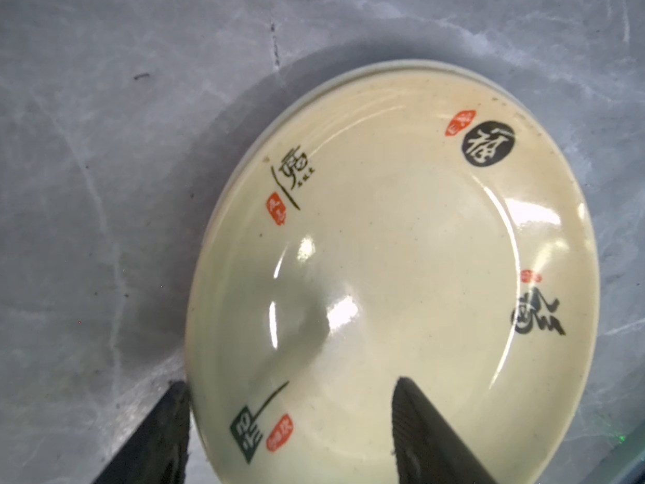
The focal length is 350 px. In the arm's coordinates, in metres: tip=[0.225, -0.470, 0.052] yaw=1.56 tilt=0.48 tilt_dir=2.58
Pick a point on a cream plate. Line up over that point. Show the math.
Cream plate: at (397, 246)
Spot straight below the gripper: (272, 360)
Gap right in the image ≈ 0.048 m
Gap up in the image ≈ 0.033 m
Image right, in the arm's axes = (cos(yaw), sin(yaw)) = (cos(1.56), sin(1.56)) = (0.011, 1.000)
Image up, in the arm's axes = (-sin(yaw), cos(yaw)) = (-1.000, 0.011)
Move = gap right · image right + gap up · image up = 0.048 · (0.011, 1.000) + 0.033 · (-1.000, 0.011) = (-0.032, 0.048) m
New position = tip + move = (0.225, -0.470) + (-0.032, 0.048) = (0.193, -0.422) m
Distance to move = √((-0.032)² + 0.048²) = 0.058 m
Lined up before moving (within 0.02 m)? 0.058 ≥ 0.02, so no
